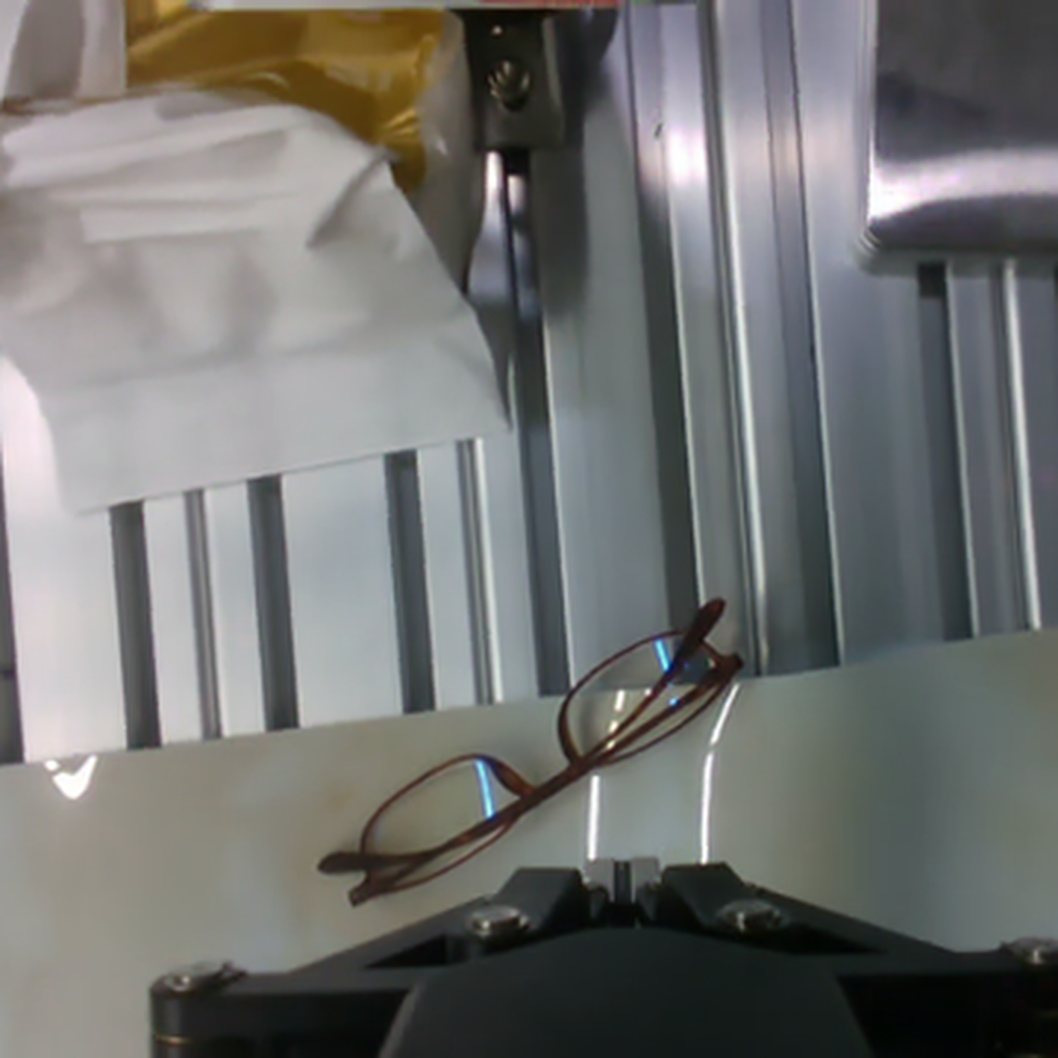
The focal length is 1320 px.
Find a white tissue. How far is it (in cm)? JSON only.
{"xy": [221, 310], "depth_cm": 36.1}
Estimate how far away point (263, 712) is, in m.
0.39
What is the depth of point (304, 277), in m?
0.35
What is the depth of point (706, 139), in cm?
38.7
